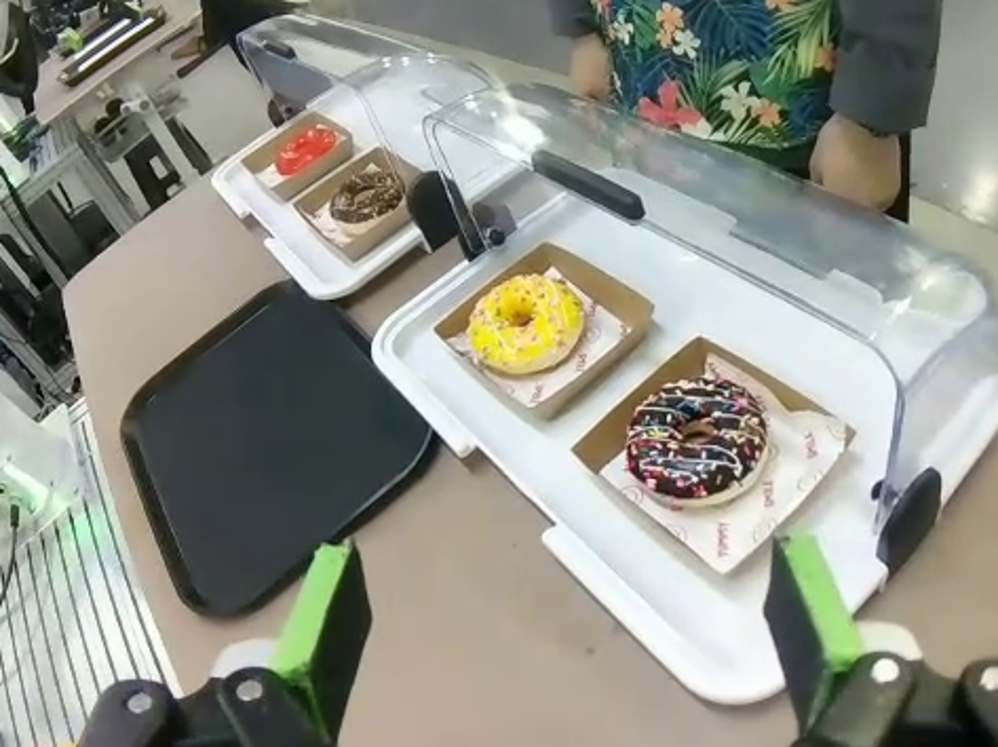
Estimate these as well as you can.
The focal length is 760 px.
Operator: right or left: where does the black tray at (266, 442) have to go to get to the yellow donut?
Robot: right
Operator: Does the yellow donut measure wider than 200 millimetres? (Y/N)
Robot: N
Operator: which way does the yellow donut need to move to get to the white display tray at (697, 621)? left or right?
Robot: right
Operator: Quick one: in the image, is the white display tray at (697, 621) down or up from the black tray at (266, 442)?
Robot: down
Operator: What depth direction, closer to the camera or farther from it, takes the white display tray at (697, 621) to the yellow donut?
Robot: farther
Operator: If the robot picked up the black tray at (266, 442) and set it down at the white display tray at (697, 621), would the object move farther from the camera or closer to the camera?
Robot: closer
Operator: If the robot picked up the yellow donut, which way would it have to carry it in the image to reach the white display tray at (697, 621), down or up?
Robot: down
